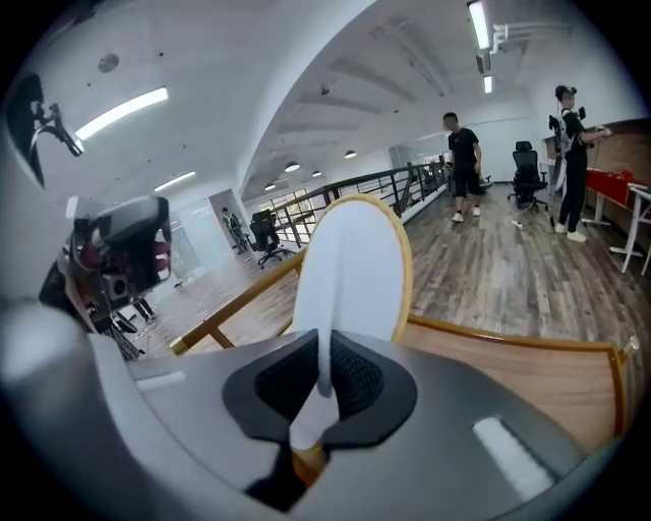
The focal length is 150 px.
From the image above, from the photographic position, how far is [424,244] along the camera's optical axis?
1757 mm

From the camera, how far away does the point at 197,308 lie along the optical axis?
7.487ft

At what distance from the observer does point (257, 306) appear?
179.2cm

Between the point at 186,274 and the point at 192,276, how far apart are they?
226 mm

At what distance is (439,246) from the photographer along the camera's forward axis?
62.65 inches

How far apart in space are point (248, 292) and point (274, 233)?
103.26 inches

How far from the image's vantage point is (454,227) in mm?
1876

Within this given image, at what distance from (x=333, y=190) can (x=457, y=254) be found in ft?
5.112

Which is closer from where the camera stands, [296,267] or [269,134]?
[296,267]

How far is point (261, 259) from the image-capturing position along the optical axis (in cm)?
309.3

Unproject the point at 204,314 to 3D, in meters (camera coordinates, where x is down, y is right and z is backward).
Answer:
(0.992, -1.975, -2.007)

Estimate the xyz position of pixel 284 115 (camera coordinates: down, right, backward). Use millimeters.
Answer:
(-1832, -562, -1582)

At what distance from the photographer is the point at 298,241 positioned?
293.5 cm

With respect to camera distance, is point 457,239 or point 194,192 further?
point 194,192

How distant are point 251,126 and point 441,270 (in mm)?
3593

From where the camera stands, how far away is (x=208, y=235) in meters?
4.426

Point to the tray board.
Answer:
[528,377]
